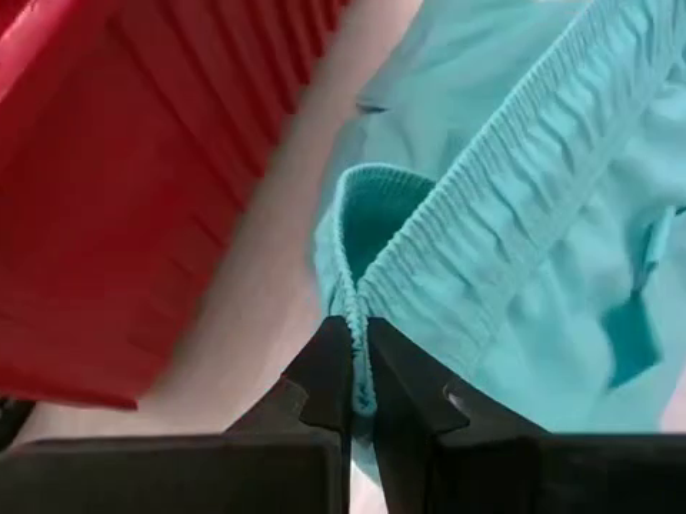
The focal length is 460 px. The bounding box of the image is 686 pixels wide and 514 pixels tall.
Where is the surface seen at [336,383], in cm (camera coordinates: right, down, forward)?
(-0.1, 2.0, 7.2)

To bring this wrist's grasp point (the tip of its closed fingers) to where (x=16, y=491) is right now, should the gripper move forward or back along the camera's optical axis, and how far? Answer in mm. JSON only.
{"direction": "back", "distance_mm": 75}

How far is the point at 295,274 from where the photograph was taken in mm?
350

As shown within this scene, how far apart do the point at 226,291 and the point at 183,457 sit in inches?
12.90

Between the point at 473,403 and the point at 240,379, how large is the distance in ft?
0.901

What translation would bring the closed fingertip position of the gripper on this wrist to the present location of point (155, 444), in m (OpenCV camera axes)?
(-0.017, -0.006, -0.076)

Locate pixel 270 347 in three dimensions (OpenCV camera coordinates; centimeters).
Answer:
(-5.2, 6.4, 32.6)

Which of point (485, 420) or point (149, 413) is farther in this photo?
point (149, 413)

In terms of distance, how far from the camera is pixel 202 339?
33.7cm

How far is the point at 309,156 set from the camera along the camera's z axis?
0.394 m

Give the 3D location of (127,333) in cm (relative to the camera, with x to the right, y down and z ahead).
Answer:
(-12.5, 4.4, 26.0)

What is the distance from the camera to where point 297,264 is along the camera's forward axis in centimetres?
35.3

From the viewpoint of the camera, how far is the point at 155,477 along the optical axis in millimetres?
34

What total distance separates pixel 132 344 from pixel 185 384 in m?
0.067

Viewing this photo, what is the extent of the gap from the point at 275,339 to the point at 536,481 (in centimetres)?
30.1

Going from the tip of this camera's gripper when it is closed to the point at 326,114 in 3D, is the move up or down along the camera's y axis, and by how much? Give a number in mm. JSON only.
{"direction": "up", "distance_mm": 145}

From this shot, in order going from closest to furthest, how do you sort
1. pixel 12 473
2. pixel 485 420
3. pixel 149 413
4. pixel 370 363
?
pixel 12 473
pixel 485 420
pixel 370 363
pixel 149 413

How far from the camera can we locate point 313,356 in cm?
8.3

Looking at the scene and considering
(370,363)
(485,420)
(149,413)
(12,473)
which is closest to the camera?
(12,473)

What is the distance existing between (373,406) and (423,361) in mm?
15

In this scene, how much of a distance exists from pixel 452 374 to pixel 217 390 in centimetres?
27.2

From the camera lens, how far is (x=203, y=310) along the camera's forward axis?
0.347m

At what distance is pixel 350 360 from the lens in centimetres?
8.3

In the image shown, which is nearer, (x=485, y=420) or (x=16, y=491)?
(x=16, y=491)

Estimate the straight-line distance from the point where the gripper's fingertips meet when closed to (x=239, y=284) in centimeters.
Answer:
25.8

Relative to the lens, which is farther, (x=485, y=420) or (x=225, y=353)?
(x=225, y=353)

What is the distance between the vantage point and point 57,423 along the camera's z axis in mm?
322
